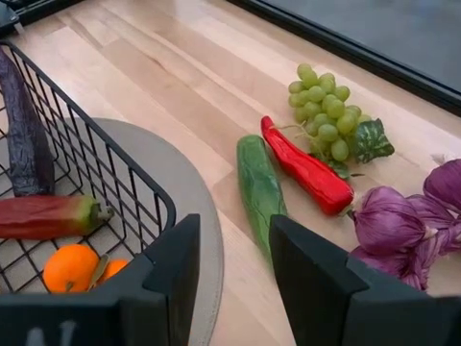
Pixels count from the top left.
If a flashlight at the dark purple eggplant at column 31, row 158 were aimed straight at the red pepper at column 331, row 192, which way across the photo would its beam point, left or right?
right
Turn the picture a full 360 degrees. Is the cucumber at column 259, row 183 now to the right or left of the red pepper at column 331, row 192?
left
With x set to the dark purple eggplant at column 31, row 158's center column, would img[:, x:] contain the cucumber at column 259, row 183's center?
yes
